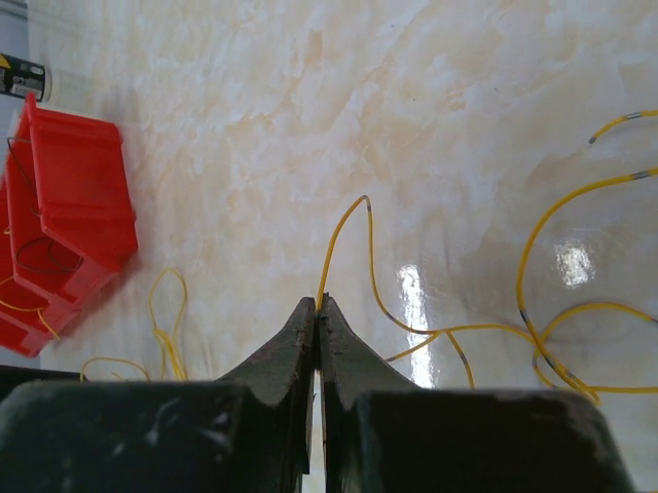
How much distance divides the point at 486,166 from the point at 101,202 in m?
0.347

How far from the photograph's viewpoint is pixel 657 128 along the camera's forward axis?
0.406 feet

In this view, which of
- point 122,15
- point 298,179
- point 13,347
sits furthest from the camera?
point 13,347

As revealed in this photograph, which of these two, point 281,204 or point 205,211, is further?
point 205,211

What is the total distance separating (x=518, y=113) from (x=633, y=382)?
0.101 m

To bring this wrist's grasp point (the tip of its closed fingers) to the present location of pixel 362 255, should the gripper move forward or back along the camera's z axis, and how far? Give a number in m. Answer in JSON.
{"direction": "forward", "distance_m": 0.054}

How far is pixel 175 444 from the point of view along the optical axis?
31 millimetres

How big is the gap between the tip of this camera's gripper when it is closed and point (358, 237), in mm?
64

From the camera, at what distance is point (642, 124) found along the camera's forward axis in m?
0.126

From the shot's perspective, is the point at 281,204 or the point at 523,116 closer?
the point at 523,116

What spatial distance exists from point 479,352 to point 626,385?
49mm

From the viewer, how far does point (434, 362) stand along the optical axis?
17.6 centimetres

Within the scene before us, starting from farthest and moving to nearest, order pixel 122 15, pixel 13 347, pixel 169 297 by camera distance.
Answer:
pixel 13 347 → pixel 122 15 → pixel 169 297

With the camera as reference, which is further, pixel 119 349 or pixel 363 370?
pixel 119 349

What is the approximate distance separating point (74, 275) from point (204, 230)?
172 millimetres

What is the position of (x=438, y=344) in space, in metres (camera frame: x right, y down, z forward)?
(0.047, 0.041, 0.174)

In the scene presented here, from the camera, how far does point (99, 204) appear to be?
0.366 meters

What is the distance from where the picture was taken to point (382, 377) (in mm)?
78

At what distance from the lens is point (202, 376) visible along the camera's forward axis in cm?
31.0

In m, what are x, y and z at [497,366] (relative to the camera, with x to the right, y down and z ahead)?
(0.066, 0.046, 0.157)

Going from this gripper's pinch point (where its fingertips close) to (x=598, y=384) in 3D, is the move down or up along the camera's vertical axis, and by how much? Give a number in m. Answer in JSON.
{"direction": "down", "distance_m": 0.025}

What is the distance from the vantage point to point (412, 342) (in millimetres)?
183

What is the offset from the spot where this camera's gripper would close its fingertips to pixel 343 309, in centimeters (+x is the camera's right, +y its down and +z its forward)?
(1.1, 1.1, 6.2)

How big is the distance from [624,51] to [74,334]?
2.036 ft

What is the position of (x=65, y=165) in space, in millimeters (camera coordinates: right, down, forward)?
(-240, -76, 362)

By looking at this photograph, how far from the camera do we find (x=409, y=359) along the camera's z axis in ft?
0.604

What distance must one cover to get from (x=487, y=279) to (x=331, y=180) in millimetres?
97
